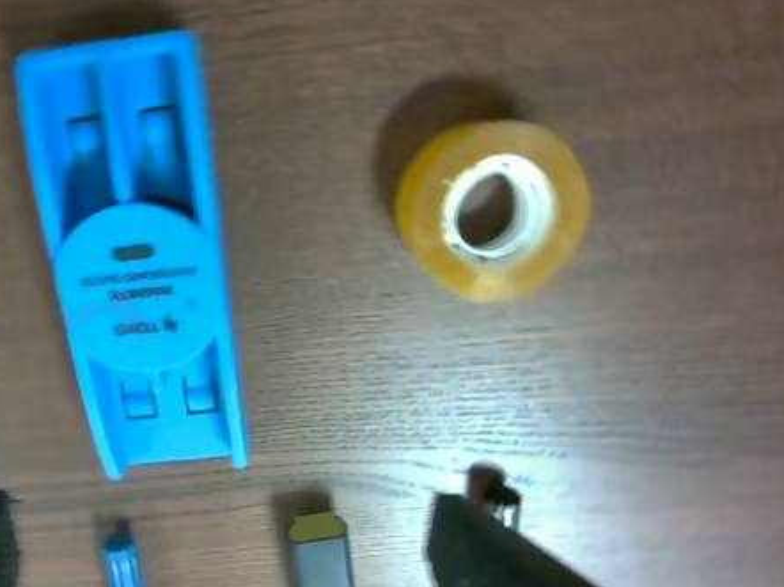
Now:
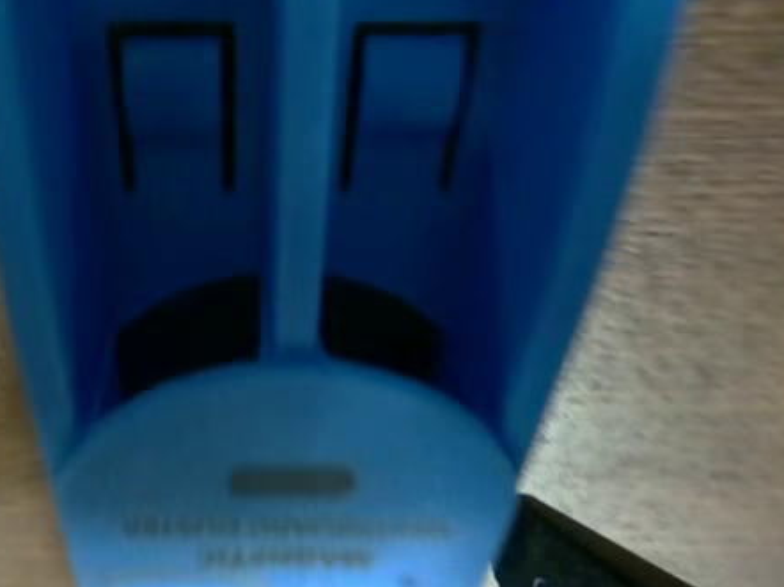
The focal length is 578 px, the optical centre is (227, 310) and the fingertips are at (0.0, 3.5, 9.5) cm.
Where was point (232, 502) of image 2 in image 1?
[115, 264]
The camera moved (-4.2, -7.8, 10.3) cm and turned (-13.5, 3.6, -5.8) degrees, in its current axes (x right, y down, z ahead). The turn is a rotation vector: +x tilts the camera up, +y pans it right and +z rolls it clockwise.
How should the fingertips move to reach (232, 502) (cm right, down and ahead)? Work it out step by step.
In image 1: (115, 264)
Lens distortion: small
Corrected for the turn = (115, 264) rotated by (13.5, -3.6, 5.8) degrees = (83, 106)
Disparity in y = 106 - 502 = -396 px
Pixels from centre = 106 - 310 = -204 px
Depth = (focal length * move down - pixels from centre * move ahead) / disparity = (578 * (-7.8) - (-204) * 10.3) / (-396) = (-4508.4 - (-2101.2)) / (-396) = -2407.2 / (-396) = 6.1 cm
Right of the camera = (x - centre x) * depth / focal length = (232 - 227) * 6.1 / 578 = 0.1 cm
Down from the camera = (y - centre y) * depth / focal length = (502 - 310) * 6.1 / 578 = 2.0 cm
Offset = (right, down, depth) - fingertips = (0.1, 2.0, 6.1) - (0.0, 3.5, 9.5) = (0.1, -1.5, -3.4) cm
Between the fingers? no
